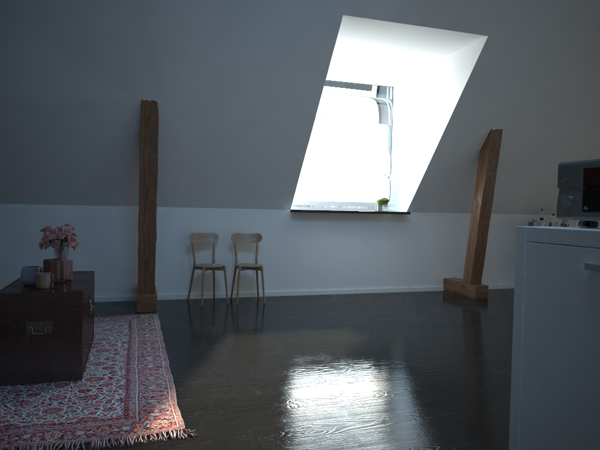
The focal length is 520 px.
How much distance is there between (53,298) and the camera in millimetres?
2783

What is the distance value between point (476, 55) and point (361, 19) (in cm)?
127

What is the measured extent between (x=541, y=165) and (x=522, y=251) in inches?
197

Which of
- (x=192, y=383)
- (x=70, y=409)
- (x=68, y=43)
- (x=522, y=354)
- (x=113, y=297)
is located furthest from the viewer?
(x=113, y=297)

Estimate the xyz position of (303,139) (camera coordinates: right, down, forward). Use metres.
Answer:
(0.04, -0.84, 5.11)

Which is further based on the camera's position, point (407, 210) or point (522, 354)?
point (407, 210)

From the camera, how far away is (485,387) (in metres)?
2.87

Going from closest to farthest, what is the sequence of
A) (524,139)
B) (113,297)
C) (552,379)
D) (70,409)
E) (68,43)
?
(552,379) → (70,409) → (68,43) → (113,297) → (524,139)

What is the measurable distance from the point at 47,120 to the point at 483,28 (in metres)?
3.92

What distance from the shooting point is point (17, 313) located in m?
2.73

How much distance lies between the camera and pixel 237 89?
459 centimetres

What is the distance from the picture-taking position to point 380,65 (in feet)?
19.1

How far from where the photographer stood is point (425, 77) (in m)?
5.80

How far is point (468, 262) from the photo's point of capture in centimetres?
591

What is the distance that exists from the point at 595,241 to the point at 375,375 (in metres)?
1.85

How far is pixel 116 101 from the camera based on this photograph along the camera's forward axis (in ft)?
14.5

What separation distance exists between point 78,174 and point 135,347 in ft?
6.76

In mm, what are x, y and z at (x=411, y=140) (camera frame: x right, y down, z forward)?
(1303, -981, 6065)

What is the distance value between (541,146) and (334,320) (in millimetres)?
3305

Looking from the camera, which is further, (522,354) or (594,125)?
(594,125)

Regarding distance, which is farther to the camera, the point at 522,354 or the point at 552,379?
the point at 522,354

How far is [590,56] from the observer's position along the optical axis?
519cm

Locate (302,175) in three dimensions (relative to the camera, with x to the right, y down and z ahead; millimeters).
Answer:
(87, -2112, 22165)
